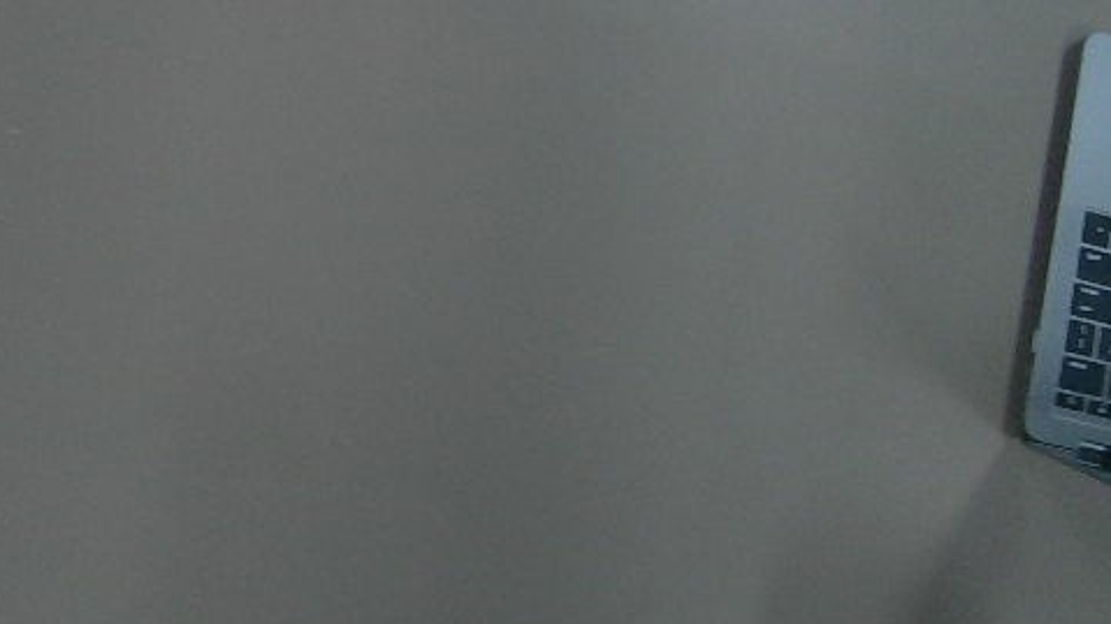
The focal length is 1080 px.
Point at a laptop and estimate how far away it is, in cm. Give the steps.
Position in the image: (1109, 267)
Edges: (1090, 35), (1090, 472)
Size in the image = 472 − 35 = 437 px
Physical size ≈ 22.1 cm
Depth = focal length × physical size ÷ size in the image = 1080 × 22.1 ÷ 437 = 54.6 cm
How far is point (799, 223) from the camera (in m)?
0.517
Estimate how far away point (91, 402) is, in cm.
44.4
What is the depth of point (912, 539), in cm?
51.9
